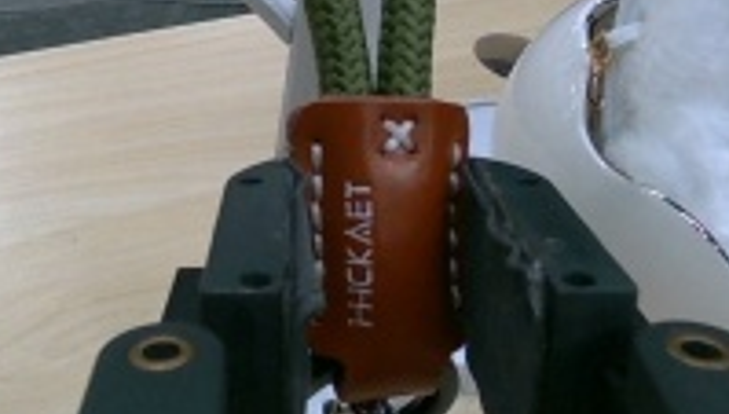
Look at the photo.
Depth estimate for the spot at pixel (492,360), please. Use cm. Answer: 9.1 cm
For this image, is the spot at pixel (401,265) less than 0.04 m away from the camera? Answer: no
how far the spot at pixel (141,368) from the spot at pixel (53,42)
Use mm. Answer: 1528 mm
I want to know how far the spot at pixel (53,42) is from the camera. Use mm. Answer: 1449 mm
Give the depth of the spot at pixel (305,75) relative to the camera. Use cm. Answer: 16.5 cm
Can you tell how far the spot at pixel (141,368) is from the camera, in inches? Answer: 2.7 in
